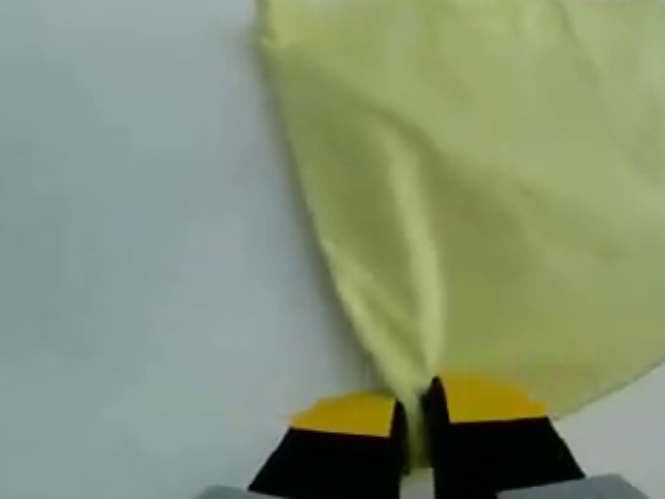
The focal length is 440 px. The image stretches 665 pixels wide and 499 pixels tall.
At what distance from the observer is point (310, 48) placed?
17.9 centimetres

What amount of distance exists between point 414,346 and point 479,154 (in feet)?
0.238

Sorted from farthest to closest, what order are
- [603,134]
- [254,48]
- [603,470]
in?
[254,48] → [603,134] → [603,470]

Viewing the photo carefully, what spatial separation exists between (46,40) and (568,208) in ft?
0.904

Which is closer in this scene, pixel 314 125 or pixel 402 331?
pixel 402 331

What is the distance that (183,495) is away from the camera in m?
0.116

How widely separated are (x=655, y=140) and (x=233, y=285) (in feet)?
0.628

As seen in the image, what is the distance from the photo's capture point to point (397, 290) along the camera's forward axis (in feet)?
0.441

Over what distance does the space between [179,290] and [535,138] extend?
143 mm

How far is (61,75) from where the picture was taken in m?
0.181

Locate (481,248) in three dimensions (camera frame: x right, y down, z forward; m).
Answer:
(0.048, 0.000, 0.138)

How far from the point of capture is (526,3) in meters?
0.195

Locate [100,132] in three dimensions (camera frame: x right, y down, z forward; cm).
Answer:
(-10.2, -4.6, 16.8)

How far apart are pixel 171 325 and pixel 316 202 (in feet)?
0.217

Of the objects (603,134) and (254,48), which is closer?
(603,134)

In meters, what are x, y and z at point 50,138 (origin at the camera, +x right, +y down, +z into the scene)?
(-0.129, -0.044, 0.166)

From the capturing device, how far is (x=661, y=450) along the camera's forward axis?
0.383ft

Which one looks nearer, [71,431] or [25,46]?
[71,431]

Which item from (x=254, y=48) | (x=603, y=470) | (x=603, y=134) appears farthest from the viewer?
(x=254, y=48)

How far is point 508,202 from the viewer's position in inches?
5.61

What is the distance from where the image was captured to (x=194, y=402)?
128 mm

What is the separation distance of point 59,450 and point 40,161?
4.64 inches

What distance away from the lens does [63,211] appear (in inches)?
5.99
